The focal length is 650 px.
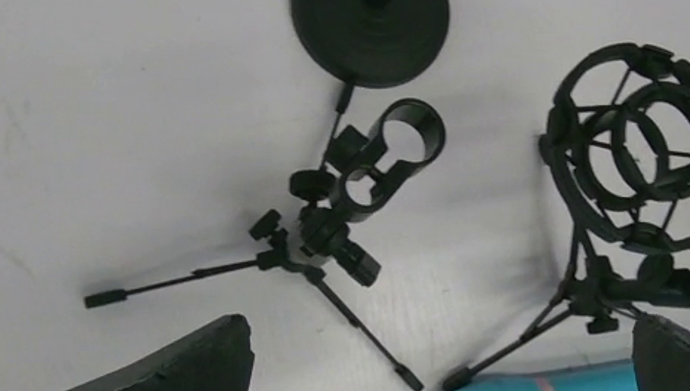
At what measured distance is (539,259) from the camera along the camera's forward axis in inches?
18.01

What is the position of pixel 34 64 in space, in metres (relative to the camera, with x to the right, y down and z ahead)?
(-0.185, -0.078, 0.432)

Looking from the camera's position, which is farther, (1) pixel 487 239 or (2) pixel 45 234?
(1) pixel 487 239

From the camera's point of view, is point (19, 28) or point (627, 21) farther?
point (627, 21)

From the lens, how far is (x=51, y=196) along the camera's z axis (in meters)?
0.422

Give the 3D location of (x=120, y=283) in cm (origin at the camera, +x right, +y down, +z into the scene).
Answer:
(-13.6, 5.5, 42.0)

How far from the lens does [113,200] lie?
426 millimetres

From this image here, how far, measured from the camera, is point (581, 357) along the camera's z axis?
0.452m

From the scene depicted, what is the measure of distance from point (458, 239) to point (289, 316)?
0.128 meters

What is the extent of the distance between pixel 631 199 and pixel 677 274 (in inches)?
2.29

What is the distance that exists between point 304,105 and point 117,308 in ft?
0.574

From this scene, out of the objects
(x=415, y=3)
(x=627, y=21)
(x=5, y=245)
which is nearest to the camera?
(x=5, y=245)

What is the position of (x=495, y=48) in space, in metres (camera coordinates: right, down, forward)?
(0.112, -0.109, 0.475)

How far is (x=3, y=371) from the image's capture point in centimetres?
40.5

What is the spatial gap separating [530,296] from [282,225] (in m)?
0.184

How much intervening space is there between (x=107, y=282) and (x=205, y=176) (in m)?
0.087

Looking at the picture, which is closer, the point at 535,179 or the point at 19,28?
the point at 19,28

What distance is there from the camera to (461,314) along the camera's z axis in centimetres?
44.4

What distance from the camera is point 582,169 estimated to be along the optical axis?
0.935 ft

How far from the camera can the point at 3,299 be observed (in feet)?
1.347

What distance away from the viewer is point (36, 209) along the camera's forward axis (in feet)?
1.379

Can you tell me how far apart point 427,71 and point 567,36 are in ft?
0.390

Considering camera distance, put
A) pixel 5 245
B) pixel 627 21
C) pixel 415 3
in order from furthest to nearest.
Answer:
pixel 627 21 → pixel 415 3 → pixel 5 245
